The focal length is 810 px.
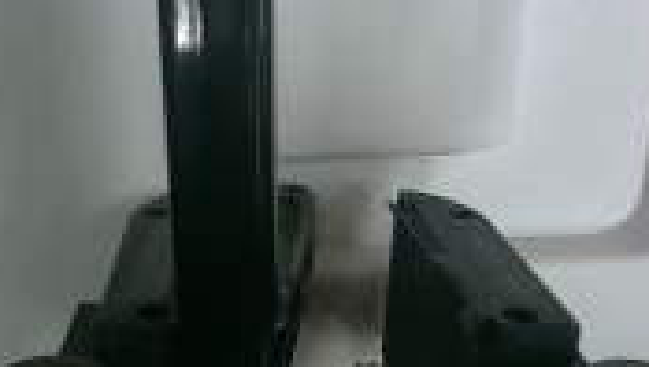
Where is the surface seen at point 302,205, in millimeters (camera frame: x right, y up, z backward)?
(-3, -3, -105)

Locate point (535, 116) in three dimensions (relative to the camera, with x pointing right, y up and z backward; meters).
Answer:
(0.027, 0.009, -0.110)

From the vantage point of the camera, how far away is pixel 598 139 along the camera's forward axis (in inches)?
4.42

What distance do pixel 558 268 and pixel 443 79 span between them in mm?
31

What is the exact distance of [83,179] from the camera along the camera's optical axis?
10.2 centimetres

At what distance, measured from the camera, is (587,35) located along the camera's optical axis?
10.7cm

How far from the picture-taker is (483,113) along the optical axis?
0.108 metres

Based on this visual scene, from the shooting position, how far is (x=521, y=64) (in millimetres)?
107

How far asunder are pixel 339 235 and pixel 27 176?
0.138 ft

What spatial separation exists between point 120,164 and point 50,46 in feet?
0.056

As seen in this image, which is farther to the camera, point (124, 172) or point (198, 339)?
point (124, 172)

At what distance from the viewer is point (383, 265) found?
11.3 cm

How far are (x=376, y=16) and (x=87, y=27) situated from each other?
3.5cm

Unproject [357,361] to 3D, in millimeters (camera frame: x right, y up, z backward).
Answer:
(4, -26, -116)

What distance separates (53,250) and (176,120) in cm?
5.0

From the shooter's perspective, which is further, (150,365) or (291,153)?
(291,153)

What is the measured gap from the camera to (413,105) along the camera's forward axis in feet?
0.349

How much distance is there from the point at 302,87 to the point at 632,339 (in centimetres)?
6.0

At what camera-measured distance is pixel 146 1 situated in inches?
3.81

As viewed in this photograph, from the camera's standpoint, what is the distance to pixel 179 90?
0.206 ft

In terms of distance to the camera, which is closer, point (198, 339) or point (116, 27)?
point (198, 339)
